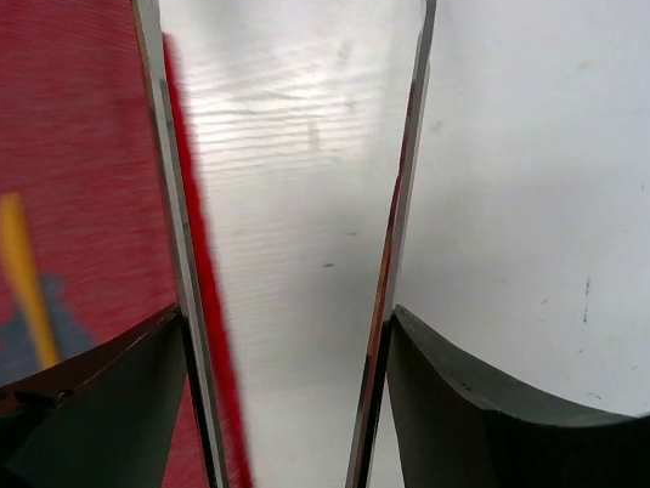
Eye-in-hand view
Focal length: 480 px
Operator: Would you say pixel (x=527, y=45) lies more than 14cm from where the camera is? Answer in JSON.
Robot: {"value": true}
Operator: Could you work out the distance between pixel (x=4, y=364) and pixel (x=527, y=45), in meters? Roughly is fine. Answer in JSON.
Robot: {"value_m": 0.33}
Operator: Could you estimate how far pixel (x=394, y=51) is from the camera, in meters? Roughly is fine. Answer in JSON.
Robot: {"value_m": 0.24}
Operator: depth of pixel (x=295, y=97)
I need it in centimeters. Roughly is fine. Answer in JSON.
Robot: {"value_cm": 25}
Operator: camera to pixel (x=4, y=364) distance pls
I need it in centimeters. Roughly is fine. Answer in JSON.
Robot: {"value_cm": 26}
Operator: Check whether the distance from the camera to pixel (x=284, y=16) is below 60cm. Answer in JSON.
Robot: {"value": true}
